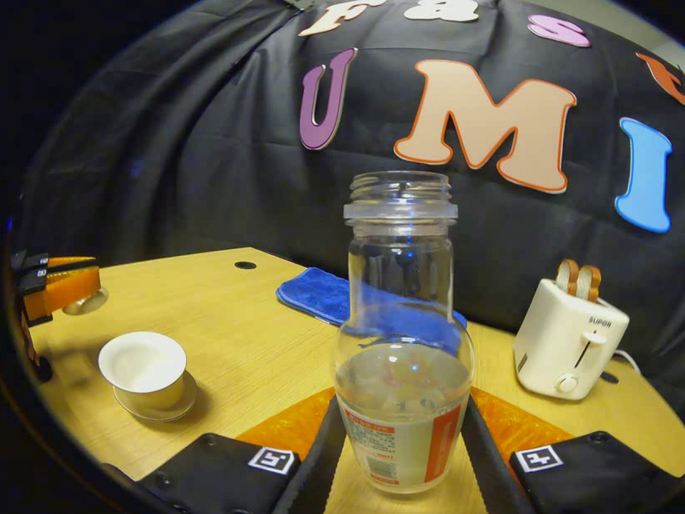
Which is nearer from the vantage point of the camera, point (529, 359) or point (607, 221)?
point (529, 359)

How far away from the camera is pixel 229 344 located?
0.33 metres

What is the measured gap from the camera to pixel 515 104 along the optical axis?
0.38 m

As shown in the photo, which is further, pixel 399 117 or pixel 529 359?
pixel 399 117

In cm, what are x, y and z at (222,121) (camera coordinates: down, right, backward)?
(-53.2, -45.9, -74.8)

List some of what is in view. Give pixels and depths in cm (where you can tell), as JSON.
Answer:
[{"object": "white lidless teacup", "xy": [144, 369]}, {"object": "white toaster", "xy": [569, 337], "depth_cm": 21.9}, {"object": "light wooden table", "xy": [248, 357], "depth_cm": 30.5}, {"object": "small round teacup lid", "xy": [85, 303]}, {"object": "folded blue cloth", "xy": [318, 294], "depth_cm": 49.7}]

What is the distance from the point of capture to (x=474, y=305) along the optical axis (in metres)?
0.50

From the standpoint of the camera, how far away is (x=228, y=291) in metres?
0.51

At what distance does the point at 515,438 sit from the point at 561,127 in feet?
1.96

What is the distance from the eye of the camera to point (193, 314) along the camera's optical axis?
382 millimetres

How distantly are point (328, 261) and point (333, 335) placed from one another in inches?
12.13

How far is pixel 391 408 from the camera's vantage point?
2.80 inches

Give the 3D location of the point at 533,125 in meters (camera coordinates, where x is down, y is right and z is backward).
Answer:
(-0.317, 0.356, -0.366)

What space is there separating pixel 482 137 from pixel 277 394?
58.9cm

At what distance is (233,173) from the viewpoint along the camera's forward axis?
80.0 centimetres

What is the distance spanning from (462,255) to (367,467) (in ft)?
1.60

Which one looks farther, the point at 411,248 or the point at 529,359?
the point at 529,359

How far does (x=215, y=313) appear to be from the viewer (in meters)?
0.40
